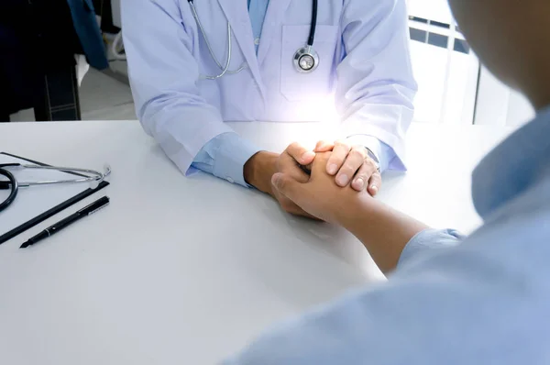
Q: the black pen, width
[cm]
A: 1.0 cm
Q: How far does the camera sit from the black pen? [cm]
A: 104.9 cm
